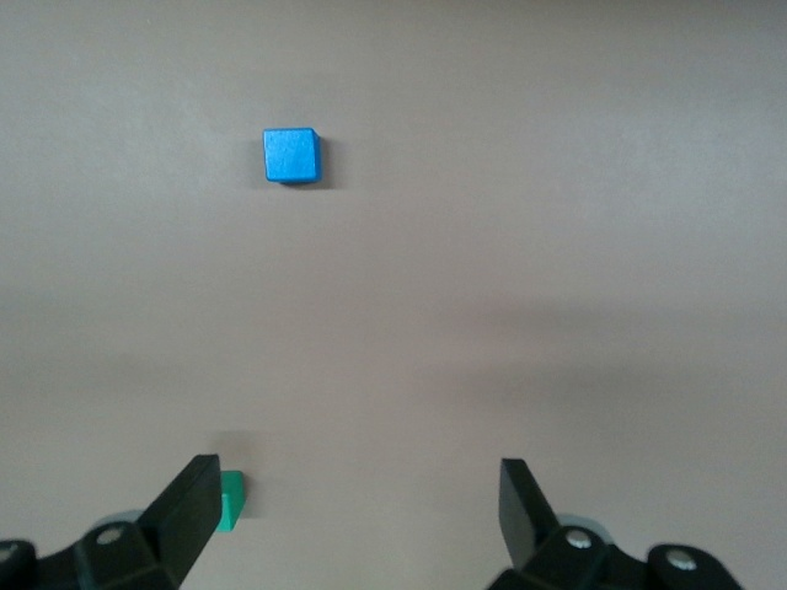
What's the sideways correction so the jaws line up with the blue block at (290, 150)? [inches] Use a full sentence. Laterally, the blue block at (290, 150) lies away from the gripper tips by 3.5 inches left.
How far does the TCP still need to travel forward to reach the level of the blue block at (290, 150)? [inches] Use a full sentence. Moving straight along its axis, the tool tip reaches the level of the blue block at (290, 150) after 12.7 inches.
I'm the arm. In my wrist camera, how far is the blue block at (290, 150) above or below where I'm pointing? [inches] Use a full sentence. In the gripper frame, the vertical correction needed to align with the blue block at (290, 150) is 6.6 inches up.
